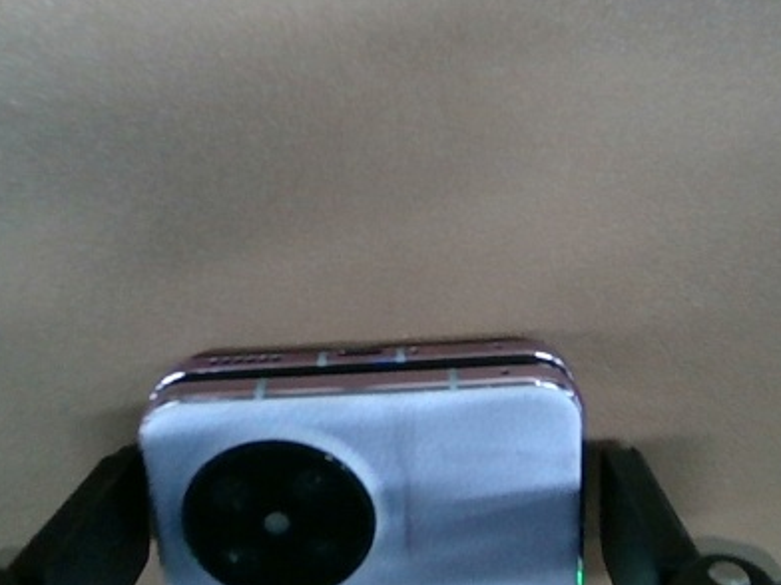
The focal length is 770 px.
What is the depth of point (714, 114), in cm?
13.4
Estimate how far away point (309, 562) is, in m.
0.134
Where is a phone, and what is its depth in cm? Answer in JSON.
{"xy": [361, 500], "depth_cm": 13.1}
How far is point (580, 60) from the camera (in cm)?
13.1
